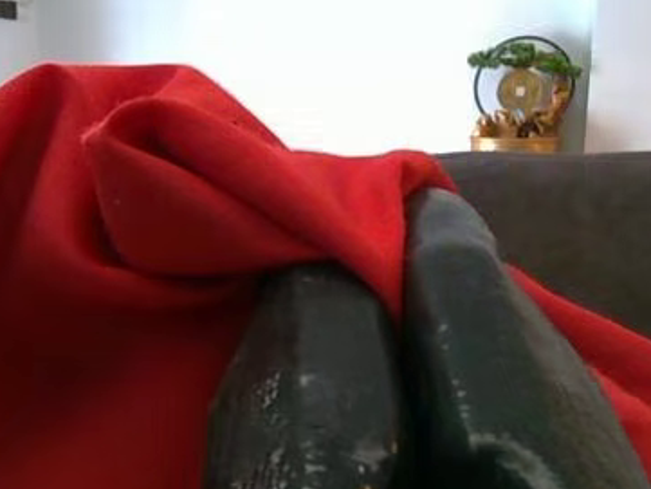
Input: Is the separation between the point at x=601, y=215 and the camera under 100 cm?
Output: Yes
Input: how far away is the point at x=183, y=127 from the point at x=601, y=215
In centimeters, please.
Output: roughly 47 cm
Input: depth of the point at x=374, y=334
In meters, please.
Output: Approximately 0.06 m.
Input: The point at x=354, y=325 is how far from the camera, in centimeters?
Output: About 6 cm from the camera.
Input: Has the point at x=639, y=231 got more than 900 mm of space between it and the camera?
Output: No
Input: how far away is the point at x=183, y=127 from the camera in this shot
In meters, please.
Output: It's roughly 0.08 m from the lens.
